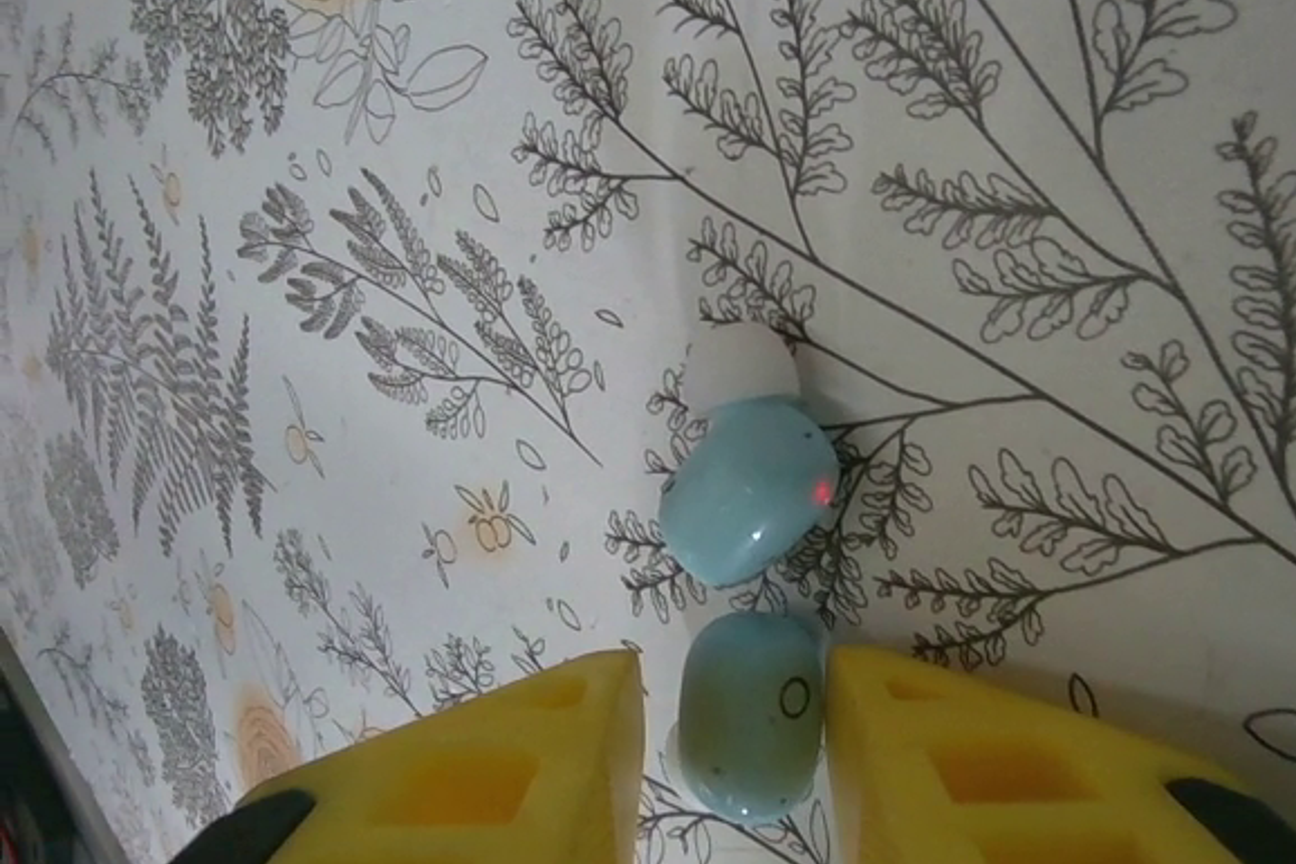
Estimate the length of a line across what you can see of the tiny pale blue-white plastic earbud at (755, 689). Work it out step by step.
Physical size ~ 2.2 cm
Edge pixels: (729, 818), (770, 616)
Size in pixels = sqrt((770 - 729)**2 + (818 - 616)**2) = 206 px
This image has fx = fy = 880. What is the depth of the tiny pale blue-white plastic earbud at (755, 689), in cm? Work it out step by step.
Distance from the camera = focal length * physical size / size in pixels = 880 * 2.2 / 206 = 9.4 cm
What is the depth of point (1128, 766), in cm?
6.5
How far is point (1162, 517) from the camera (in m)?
0.074
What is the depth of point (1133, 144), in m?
0.072
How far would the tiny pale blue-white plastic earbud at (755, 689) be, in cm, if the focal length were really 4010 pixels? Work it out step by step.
Distance from the camera = focal length * physical size / size in pixels = 4010 * 2.2 / 206 = 42.8 cm
